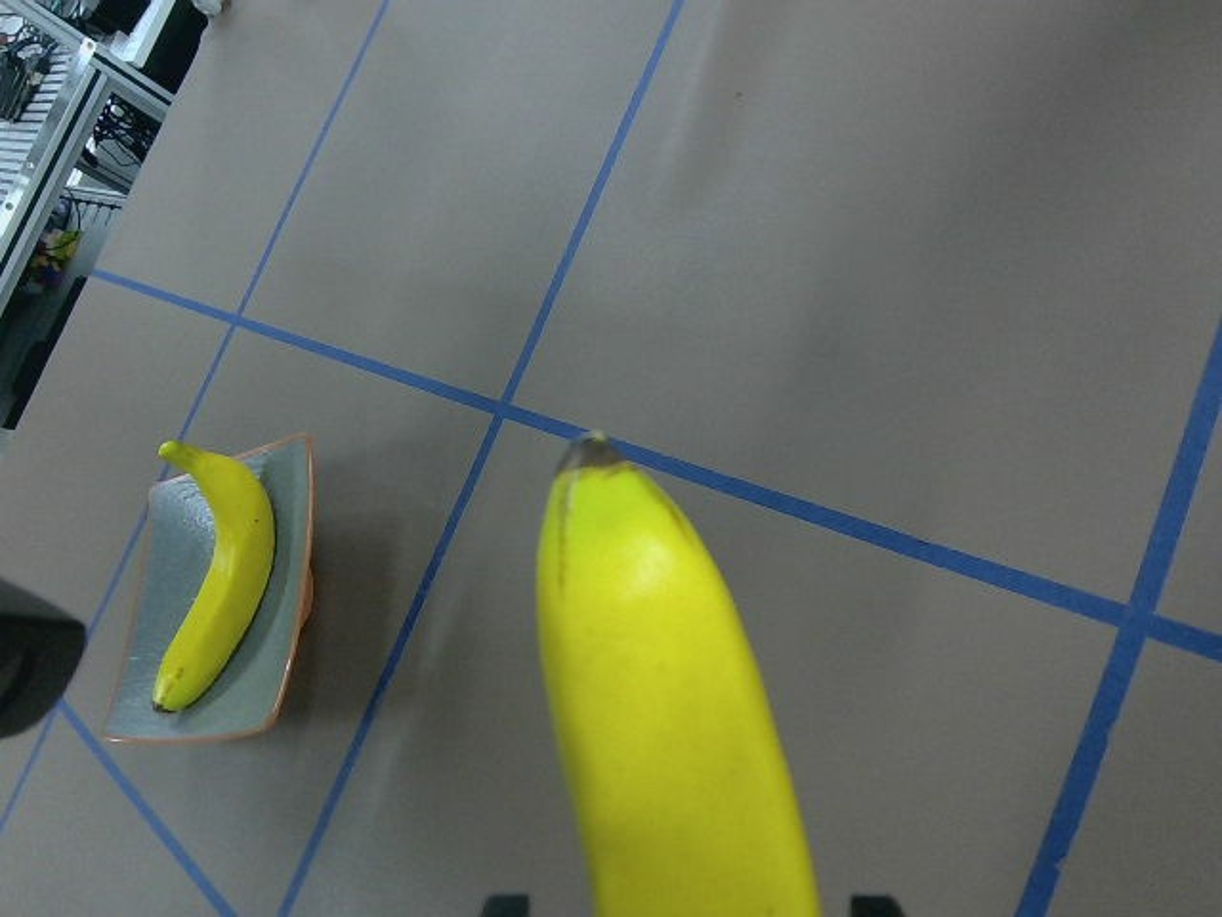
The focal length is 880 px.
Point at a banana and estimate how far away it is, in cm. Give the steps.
Position in the image: (673, 755)
Edges: (553, 711), (756, 663)
Apparent size = sqrt((756 - 553)^2 + (711 - 663)^2) = 209 px
Physical size ≈ 3.2 cm
Depth = focal length * physical size / apparent size = 880 * 3.2 / 209 = 13.5 cm
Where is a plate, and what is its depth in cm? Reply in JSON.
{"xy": [239, 705], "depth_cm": 60.5}
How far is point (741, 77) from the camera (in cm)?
58.7
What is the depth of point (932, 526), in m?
0.425
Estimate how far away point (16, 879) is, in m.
0.792
